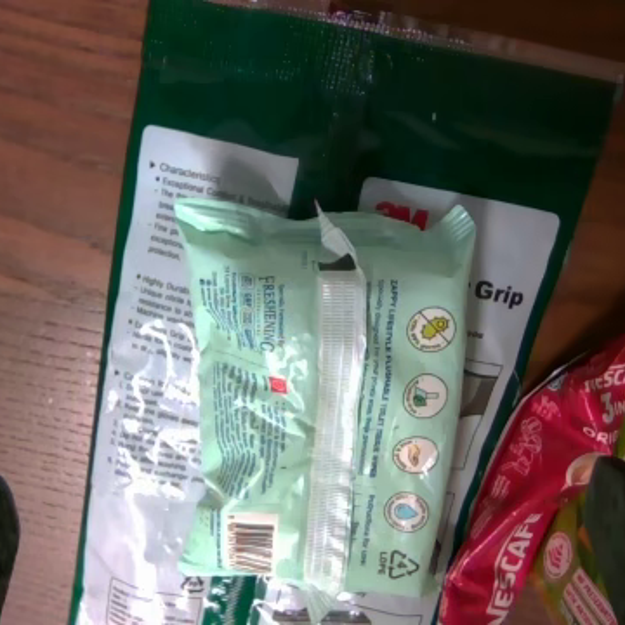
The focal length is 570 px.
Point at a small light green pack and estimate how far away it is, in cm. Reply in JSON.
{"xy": [330, 294], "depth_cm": 14.5}
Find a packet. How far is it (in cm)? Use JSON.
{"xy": [565, 422], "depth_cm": 17.1}
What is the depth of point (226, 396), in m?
0.160
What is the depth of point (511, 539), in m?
0.185
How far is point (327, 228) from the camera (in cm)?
14.9
